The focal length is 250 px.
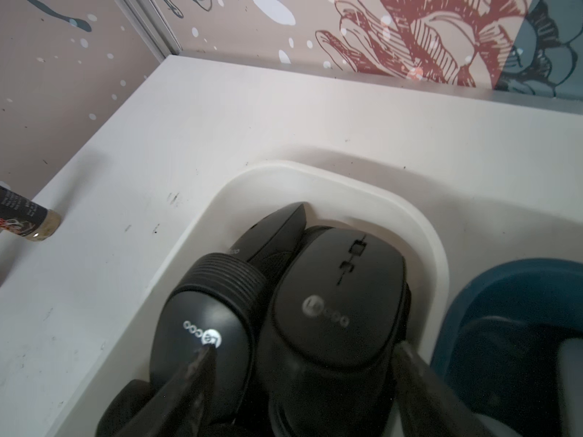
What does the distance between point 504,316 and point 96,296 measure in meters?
0.35

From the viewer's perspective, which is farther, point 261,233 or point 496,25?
point 496,25

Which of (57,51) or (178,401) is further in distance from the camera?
(57,51)

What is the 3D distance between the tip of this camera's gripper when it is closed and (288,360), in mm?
8

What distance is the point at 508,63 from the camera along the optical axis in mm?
234

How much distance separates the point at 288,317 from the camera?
10.8 centimetres

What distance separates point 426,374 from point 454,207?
161mm

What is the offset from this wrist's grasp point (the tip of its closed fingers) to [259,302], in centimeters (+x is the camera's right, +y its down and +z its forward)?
(-2.2, -1.0, 2.8)

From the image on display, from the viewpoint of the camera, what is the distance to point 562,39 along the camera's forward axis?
0.20 meters

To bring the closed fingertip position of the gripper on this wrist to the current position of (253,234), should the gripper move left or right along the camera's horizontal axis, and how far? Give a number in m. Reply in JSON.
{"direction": "left", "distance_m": 0.033}

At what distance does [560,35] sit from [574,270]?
0.748 ft

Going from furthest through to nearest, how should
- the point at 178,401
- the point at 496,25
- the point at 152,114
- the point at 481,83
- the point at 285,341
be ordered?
the point at 152,114 > the point at 481,83 > the point at 496,25 > the point at 285,341 > the point at 178,401

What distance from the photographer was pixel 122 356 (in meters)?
0.16

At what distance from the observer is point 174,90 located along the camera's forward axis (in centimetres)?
40.0

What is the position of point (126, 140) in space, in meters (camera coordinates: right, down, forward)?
(-0.243, -0.107, 0.375)

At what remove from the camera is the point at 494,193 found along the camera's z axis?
0.19 m

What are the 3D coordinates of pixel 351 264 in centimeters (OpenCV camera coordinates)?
(3.1, 2.2, 12.5)

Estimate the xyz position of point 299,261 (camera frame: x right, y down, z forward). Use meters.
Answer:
(0.005, 0.021, 0.131)

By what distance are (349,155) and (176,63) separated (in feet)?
1.23

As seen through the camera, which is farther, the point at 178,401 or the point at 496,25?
the point at 496,25

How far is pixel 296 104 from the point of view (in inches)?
11.99

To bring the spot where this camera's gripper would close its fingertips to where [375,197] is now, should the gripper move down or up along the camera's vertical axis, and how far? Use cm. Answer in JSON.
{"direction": "up", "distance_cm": 6.2}

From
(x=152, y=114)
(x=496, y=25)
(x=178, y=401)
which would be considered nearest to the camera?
(x=178, y=401)

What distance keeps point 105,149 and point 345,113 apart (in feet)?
1.16

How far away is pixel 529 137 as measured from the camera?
201 millimetres

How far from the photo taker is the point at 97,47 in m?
0.43
